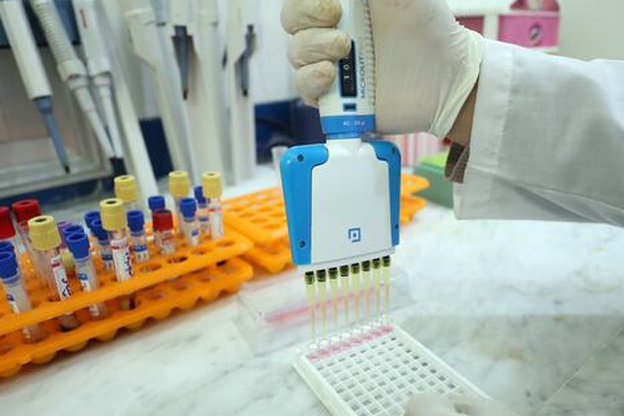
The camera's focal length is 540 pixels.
The test tube with red cap at (21, 227) and the white microplate at (375, 374) sit about 31 cm from each other.
